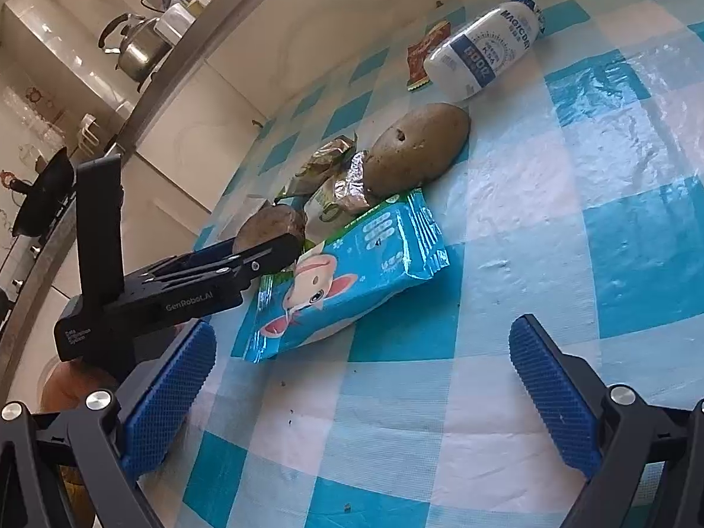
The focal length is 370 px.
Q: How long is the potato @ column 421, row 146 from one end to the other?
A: 0.078 m
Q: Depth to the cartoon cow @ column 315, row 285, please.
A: 0.194 m
